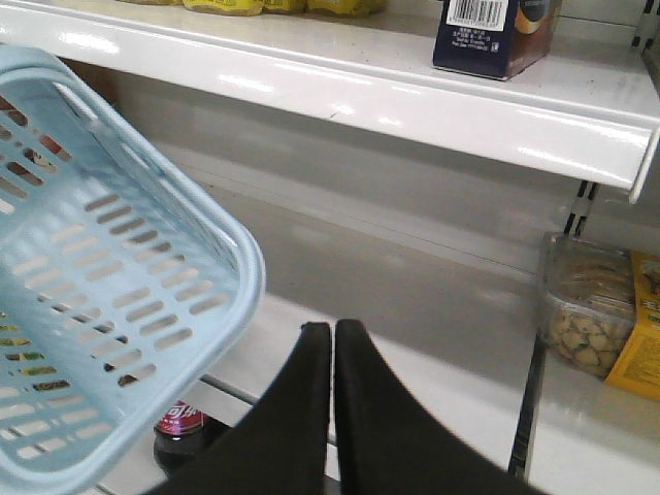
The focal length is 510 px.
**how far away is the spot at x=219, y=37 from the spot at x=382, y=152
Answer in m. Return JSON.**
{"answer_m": 0.378}

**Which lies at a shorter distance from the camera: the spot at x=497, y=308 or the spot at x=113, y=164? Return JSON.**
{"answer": "spot at x=113, y=164"}

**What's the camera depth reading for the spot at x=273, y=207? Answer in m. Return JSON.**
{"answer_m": 0.784}

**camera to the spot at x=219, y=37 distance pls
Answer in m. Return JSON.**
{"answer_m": 0.321}

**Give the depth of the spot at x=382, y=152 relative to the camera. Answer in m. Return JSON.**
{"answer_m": 0.673}

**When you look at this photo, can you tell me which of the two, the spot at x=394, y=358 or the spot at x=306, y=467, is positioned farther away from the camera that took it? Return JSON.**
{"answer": "spot at x=394, y=358"}

